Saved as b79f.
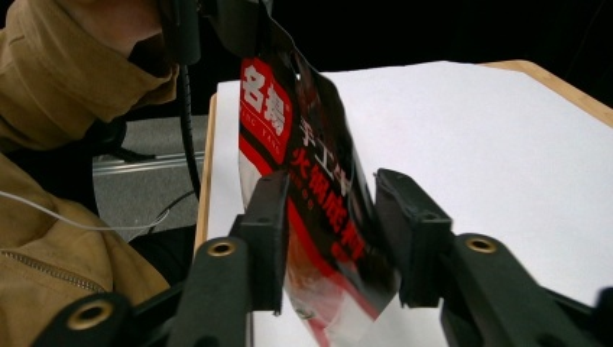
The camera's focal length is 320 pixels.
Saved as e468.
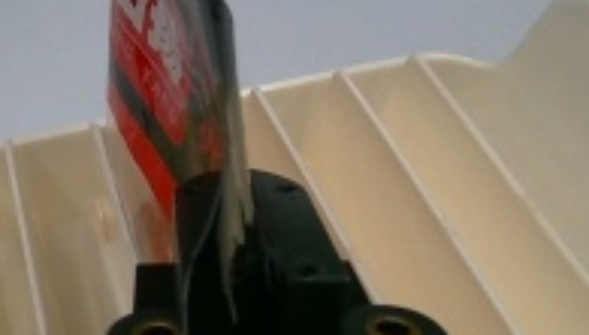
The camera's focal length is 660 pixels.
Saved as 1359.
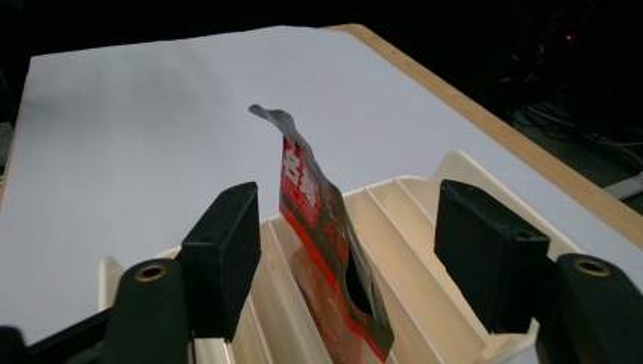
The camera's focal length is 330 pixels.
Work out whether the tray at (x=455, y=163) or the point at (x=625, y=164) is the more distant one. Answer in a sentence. I'd go with the point at (x=625, y=164).
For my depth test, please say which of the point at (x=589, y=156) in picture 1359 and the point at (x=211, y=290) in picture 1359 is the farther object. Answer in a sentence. The point at (x=589, y=156) in picture 1359 is the farther one.
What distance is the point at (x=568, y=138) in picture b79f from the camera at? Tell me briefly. Roughly 39.0 cm.
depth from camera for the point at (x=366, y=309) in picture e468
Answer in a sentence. It's about 7.8 cm away.
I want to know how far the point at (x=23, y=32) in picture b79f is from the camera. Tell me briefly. About 26.2 cm.
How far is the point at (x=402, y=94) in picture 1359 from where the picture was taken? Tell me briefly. About 47.0 cm.
